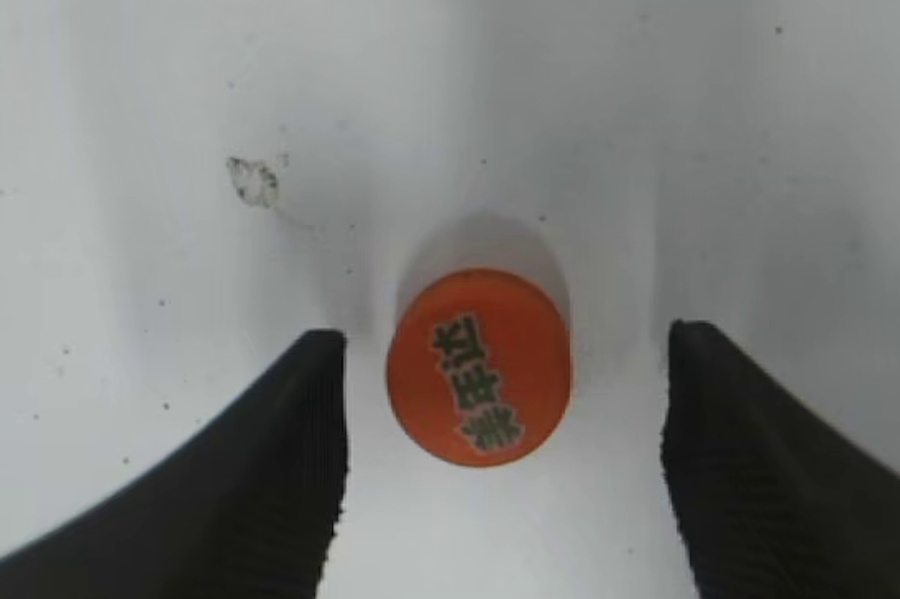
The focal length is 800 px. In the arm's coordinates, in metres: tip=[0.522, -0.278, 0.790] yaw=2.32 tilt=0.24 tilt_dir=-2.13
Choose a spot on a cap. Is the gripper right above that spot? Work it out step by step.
Cap: pixel (477, 368)
Spot straight below the gripper: (508, 389)
Gap right in the picture ≈ -0.004 m
Gap up in the picture ≈ 0.005 m
Picture right, in the arm's axes = (cos(yaw), sin(yaw)) = (cos(2.32), sin(2.32)) = (-0.681, 0.732)
Picture up, in the arm's axes = (-sin(yaw), cos(yaw)) = (-0.732, -0.681)
Move = gap right × picture right + gap up × picture up = -0.004 × (-0.681, 0.732) + 0.005 × (-0.732, -0.681) = (-0.001, -0.006) m
New position = tip + move = (0.522, -0.278) + (-0.001, -0.006) = (0.521, -0.284) m
Distance to move = √((-0.001)² + (-0.006)²) = 0.006 m
Lined up (within 0.02 m)? 0.006 < 0.02, so yes
